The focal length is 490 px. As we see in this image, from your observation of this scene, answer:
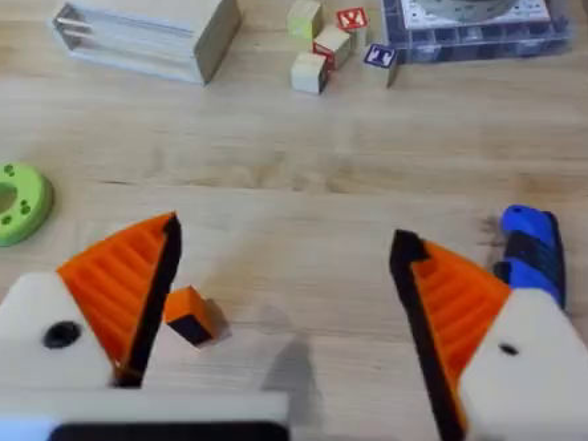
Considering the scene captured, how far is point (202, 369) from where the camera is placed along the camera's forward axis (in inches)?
15.96

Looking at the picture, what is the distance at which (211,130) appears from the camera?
1.676 ft

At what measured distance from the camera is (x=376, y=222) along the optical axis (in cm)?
45.3

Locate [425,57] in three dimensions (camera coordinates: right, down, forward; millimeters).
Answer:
(141, -175, 520)

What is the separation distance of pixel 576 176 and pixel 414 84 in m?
0.181

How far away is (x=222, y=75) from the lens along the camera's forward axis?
0.544 m

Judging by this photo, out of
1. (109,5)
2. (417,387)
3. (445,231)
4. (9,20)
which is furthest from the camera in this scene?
(9,20)

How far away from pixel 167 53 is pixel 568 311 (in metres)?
0.469

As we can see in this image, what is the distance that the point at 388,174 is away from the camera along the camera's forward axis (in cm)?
47.4

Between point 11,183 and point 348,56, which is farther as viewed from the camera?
point 348,56

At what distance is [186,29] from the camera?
512mm

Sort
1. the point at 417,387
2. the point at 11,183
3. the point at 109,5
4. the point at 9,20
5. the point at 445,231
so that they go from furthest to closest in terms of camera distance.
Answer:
the point at 9,20 > the point at 109,5 > the point at 11,183 > the point at 445,231 > the point at 417,387

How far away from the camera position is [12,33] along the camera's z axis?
597mm

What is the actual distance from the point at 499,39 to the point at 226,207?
1.081ft

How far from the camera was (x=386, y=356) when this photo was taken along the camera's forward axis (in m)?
0.402

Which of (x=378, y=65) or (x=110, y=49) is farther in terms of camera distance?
(x=110, y=49)

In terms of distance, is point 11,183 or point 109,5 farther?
point 109,5

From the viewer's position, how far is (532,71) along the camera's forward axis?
20.39 inches

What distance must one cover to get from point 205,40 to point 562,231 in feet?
1.294

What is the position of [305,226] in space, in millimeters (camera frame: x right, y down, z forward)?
(11, 5, 456)

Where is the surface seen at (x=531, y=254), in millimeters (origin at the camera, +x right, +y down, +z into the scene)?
(189, 27, 393)

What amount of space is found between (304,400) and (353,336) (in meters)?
0.065

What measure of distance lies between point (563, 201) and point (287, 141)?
26.6 cm
